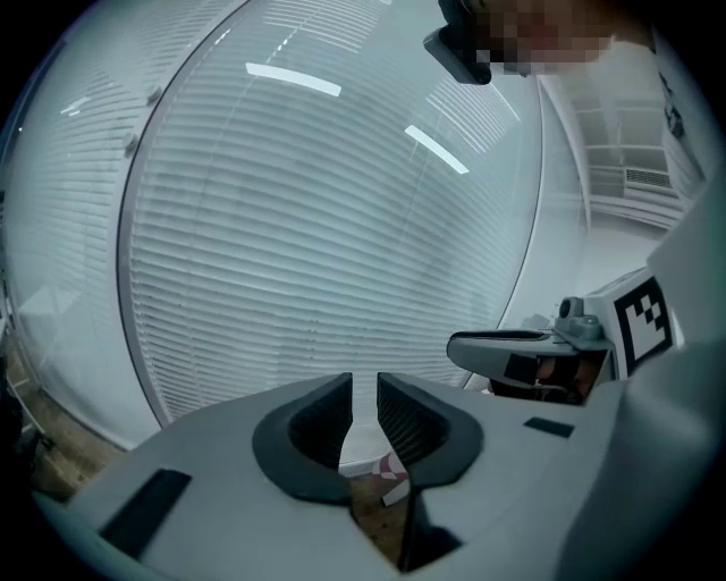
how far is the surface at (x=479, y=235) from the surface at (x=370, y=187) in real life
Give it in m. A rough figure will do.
The surface at (x=479, y=235) lies at a distance from the surface at (x=370, y=187) of about 0.33 m.
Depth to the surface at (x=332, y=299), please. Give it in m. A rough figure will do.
The range from the camera to the surface at (x=332, y=299) is 0.33 m.
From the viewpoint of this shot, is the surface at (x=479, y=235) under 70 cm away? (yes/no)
Yes
